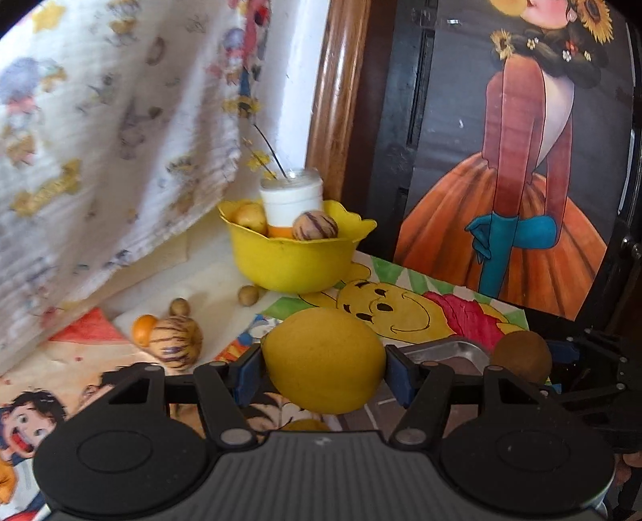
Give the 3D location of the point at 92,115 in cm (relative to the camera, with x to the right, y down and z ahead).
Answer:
(-19.0, -13.3, 16.0)

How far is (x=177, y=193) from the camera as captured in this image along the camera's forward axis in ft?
1.013

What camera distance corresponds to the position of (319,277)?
384 millimetres

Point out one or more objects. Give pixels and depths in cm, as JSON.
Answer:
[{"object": "white cup", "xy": [291, 198], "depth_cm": 35.0}, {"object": "yellow bowl", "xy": [297, 261], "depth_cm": 35.2}, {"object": "painted board", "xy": [522, 160], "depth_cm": 55.2}, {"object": "striped melon", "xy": [315, 227], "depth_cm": 32.9}, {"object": "kiwi", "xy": [522, 355], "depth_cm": 18.4}, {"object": "yellow lemon", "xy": [323, 359], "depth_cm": 12.7}]

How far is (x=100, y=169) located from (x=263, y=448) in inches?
10.82

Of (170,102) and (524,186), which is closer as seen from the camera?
(170,102)

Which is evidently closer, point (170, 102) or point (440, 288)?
point (170, 102)

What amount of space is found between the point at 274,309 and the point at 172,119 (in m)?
0.266

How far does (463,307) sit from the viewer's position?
0.442m

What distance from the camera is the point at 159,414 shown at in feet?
0.201

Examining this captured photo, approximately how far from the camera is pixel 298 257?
13.69 inches

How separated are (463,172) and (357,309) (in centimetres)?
46.2

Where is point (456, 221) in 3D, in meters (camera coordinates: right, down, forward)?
(0.324, -0.138, 0.669)

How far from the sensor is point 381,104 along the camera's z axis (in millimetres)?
617

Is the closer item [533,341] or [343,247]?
[533,341]

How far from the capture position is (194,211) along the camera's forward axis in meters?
0.355

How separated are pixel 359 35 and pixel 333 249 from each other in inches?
15.56

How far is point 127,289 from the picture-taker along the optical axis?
0.310 m
